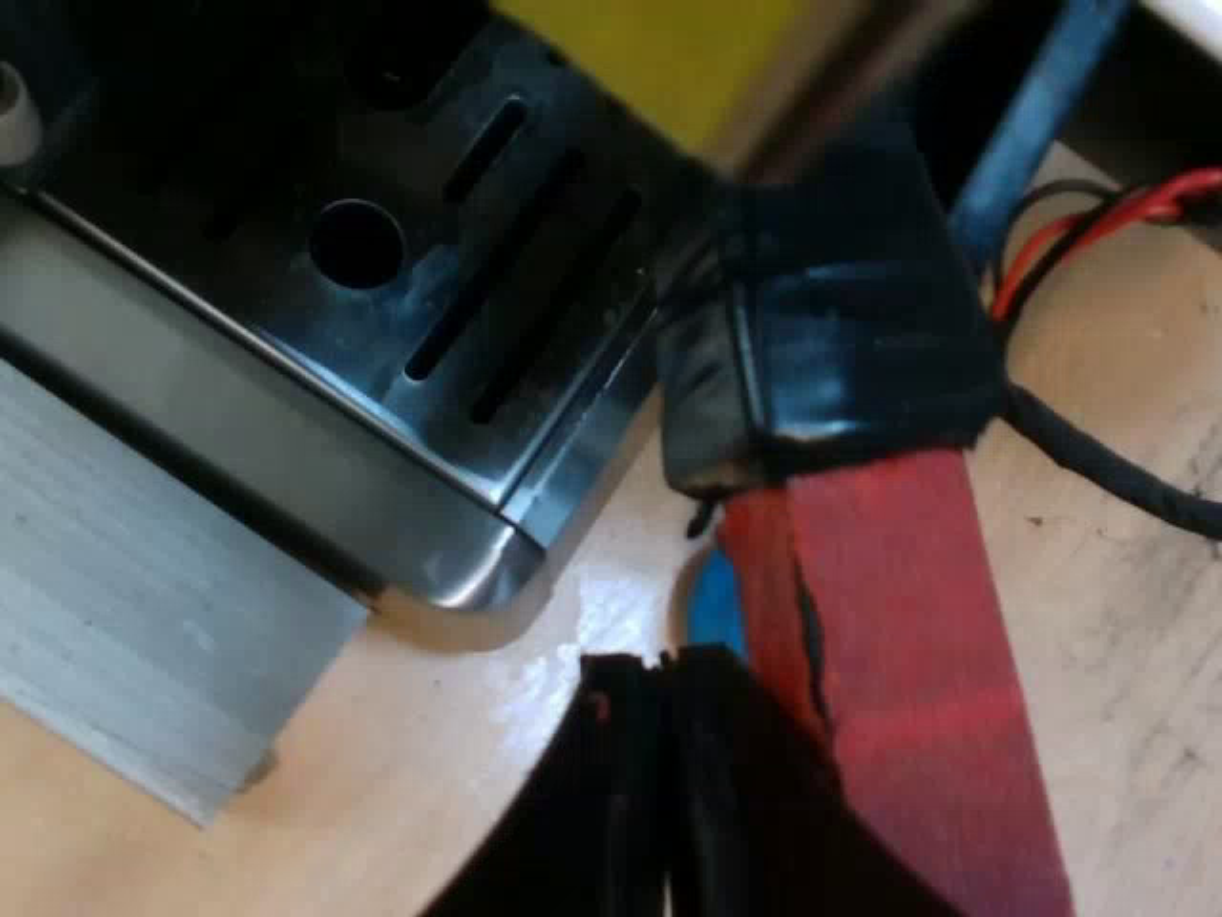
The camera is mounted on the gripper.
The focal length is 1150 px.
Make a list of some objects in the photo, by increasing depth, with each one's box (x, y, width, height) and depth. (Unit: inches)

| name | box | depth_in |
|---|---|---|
| grey wooden plank | [0, 363, 365, 460] | 8.7 |
| metal drip tray | [36, 2, 665, 548] | 9.6 |

